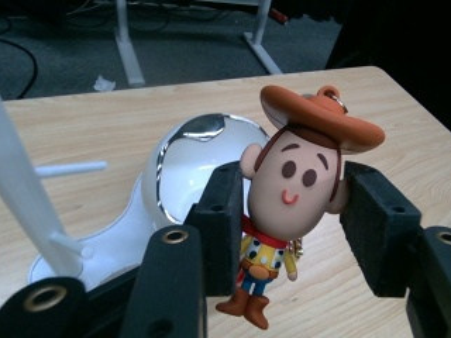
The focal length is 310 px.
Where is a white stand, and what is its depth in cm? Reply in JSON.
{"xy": [169, 185], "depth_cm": 30.9}
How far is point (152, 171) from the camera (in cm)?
24.1
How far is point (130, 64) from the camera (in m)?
1.450
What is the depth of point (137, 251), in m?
0.285
